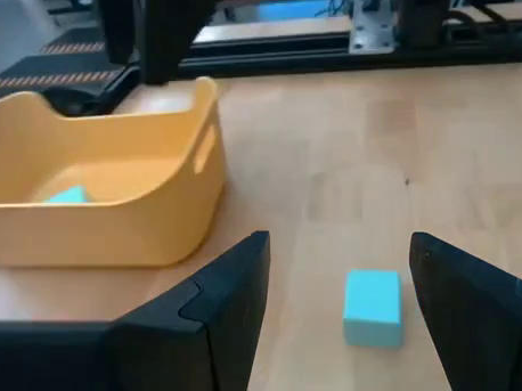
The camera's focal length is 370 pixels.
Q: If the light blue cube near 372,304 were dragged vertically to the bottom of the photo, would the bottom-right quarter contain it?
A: yes
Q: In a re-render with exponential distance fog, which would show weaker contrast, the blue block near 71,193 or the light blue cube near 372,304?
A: the blue block
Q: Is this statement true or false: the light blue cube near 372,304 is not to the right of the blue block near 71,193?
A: false
